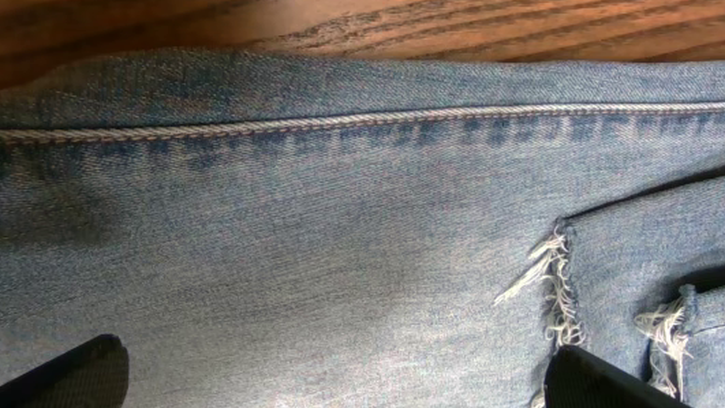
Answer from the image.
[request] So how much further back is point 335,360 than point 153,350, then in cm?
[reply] 2.5
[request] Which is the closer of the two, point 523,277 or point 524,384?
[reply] point 523,277
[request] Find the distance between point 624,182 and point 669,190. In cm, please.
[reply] 2.2
